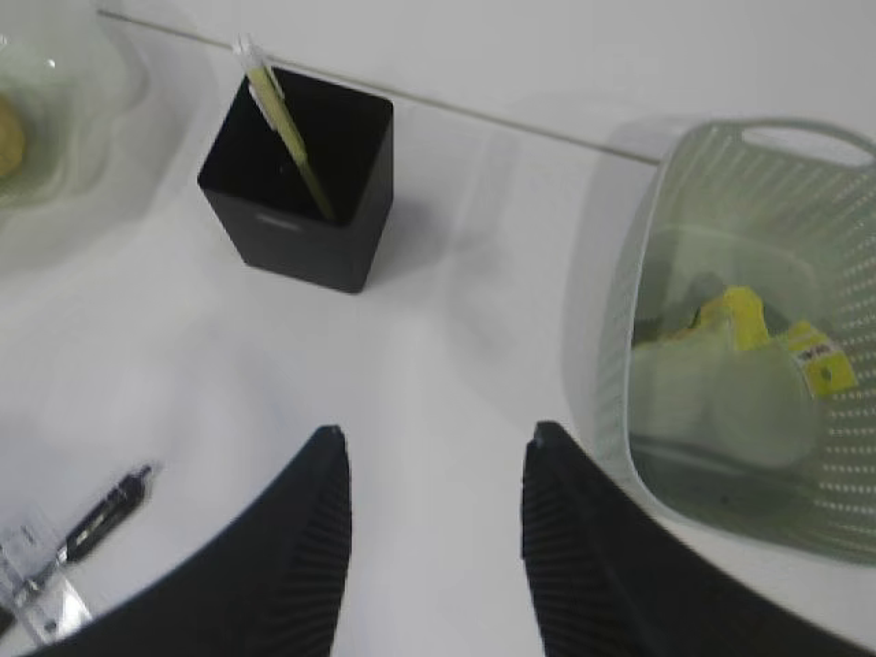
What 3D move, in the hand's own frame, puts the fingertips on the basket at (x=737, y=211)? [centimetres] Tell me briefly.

Move 18.7 centimetres right, 4.5 centimetres down and 28.8 centimetres forward.

